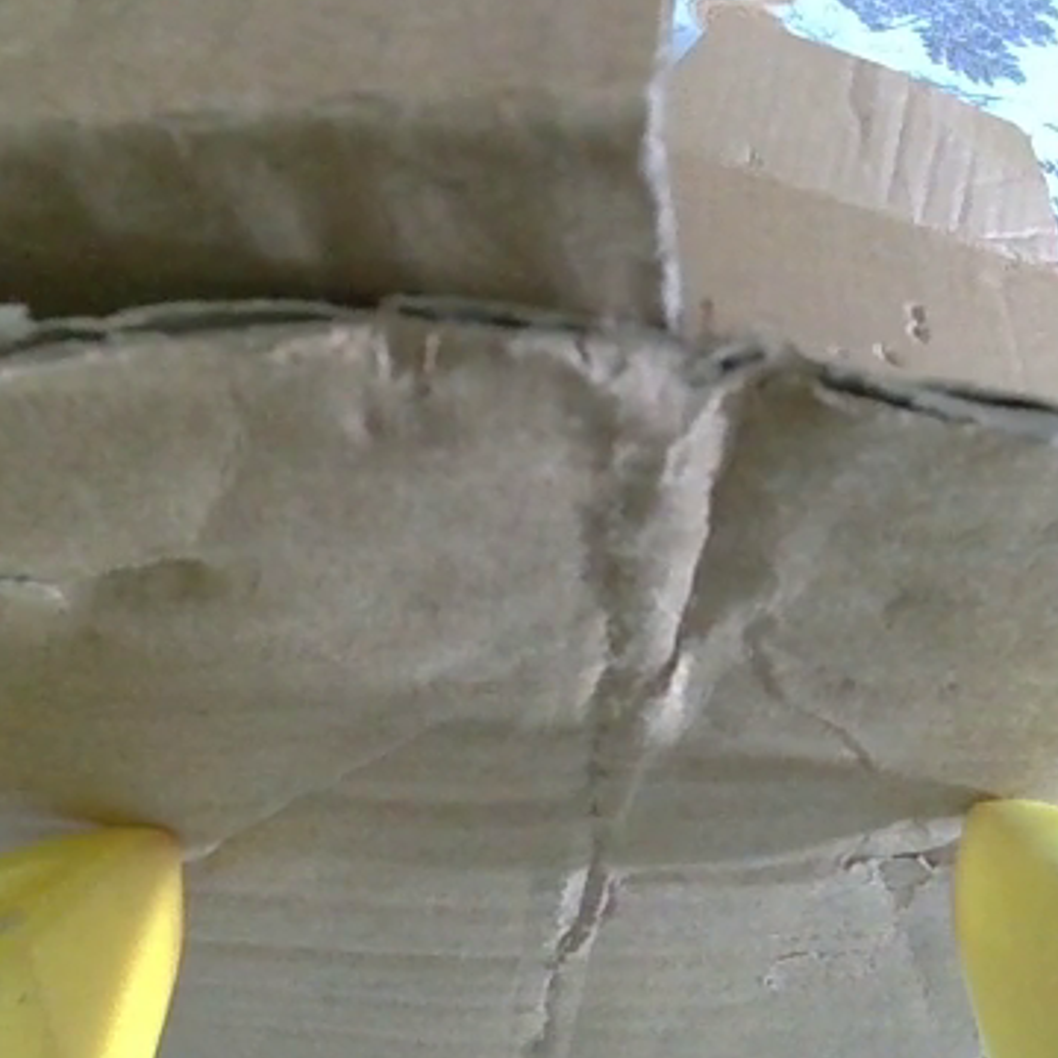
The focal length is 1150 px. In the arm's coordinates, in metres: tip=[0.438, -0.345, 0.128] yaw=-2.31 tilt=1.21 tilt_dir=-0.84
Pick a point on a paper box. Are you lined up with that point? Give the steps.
Paper box: pixel (542, 527)
Where the gripper would land if it went straight down: (563, 867)
Gap right in the image ≈ -0.012 m
Gap up in the image ≈ 0.001 m
Image right, in the arm's axes = (cos(yaw), sin(yaw)) = (cos(-2.31), sin(-2.31)) = (-0.674, -0.739)
Image up, in the arm's axes = (-sin(yaw), cos(yaw)) = (0.739, -0.674)
Move = gap right × image right + gap up × image up = -0.012 × (-0.674, -0.739) + 0.001 × (0.739, -0.674) = (0.009, 0.008) m
New position = tip + move = (0.438, -0.345) + (0.009, 0.008) = (0.447, -0.337) m
Distance to move = √(0.009² + 0.008²) = 0.012 m
Lined up (within 0.02 m)? 0.012 < 0.02, so yes
